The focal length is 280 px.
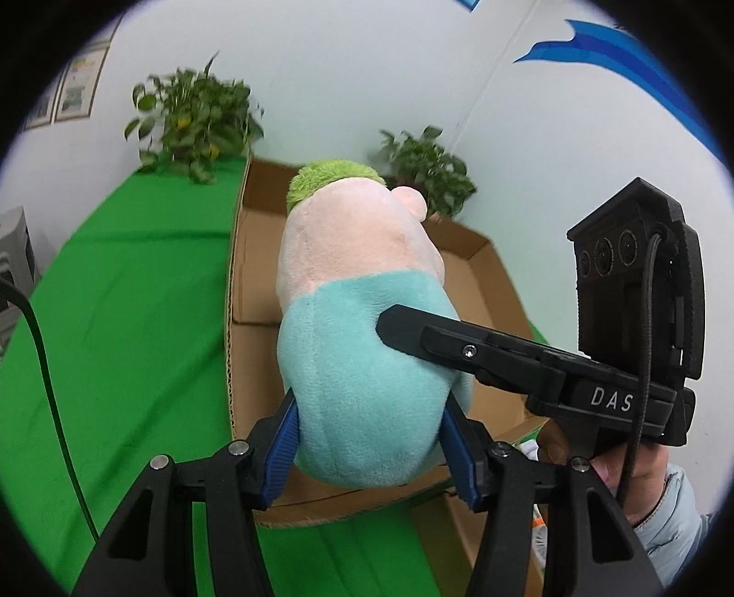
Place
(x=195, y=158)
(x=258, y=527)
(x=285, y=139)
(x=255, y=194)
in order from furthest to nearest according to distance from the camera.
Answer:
(x=285, y=139) > (x=195, y=158) > (x=255, y=194) > (x=258, y=527)

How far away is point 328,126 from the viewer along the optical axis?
985mm

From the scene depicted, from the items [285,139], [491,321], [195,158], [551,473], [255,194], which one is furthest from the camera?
[285,139]

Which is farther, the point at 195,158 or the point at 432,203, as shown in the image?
the point at 432,203

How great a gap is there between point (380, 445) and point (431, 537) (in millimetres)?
193

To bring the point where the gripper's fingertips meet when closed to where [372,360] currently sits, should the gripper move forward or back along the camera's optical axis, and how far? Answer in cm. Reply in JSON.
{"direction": "back", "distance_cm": 2.1}

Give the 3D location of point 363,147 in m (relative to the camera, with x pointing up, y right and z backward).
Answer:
(0.764, -0.026, -1.102)

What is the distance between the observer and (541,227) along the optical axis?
0.792 m

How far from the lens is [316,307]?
12.4cm

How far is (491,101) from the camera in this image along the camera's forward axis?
904 mm

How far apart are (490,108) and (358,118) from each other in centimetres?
59.5

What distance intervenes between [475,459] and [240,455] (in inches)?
2.76

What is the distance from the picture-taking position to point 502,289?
0.444 metres

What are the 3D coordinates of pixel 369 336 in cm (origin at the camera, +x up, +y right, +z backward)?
(-0.8, 0.0, -11.6)

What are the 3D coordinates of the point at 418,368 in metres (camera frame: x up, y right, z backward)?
(-0.020, 0.019, -0.108)

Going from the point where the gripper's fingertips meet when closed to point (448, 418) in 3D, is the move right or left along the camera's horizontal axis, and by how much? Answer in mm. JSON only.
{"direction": "right", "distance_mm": 30}

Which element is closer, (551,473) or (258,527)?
(551,473)

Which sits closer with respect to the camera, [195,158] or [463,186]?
[195,158]

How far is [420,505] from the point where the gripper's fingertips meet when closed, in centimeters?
17.8

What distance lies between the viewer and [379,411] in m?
0.102

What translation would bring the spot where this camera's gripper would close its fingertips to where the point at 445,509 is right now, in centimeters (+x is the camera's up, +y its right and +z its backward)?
(-12.8, 6.5, -6.5)

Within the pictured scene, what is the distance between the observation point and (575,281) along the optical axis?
697 millimetres

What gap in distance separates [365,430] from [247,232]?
291 millimetres

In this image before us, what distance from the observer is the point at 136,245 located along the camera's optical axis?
1.074 feet

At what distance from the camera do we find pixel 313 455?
103 mm

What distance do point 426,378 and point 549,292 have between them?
0.880 m

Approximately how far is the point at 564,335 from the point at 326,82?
4.154 ft
